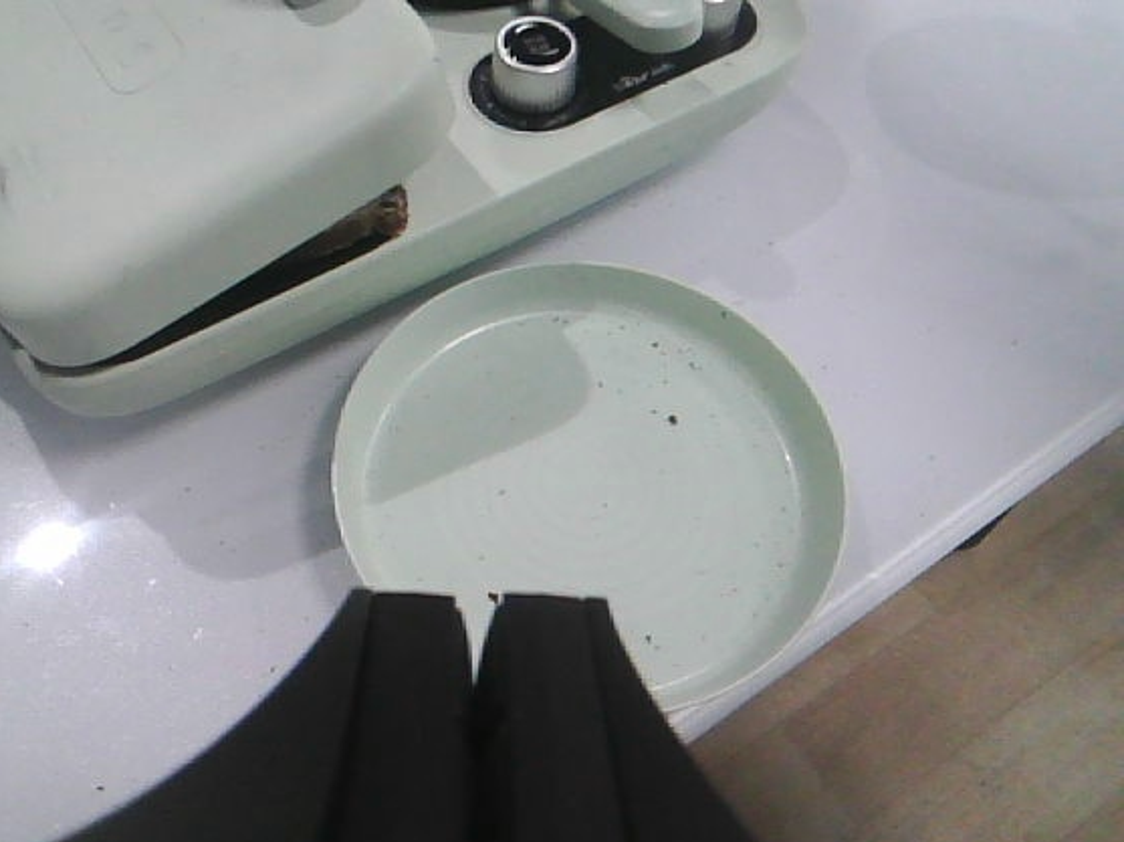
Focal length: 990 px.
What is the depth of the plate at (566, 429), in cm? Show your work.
Actual span: about 18.4 cm
Edge pixels: (353, 385), (837, 553)
Span in the image = sqrt((837 - 353)^2 + (553 - 385)^2) = 512 px
Depth = focal length * actual span / span in the image = 990 * 18.4 / 512 = 35.6 cm
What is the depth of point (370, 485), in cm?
36.7
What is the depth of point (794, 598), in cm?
34.4
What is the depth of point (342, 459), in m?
0.36
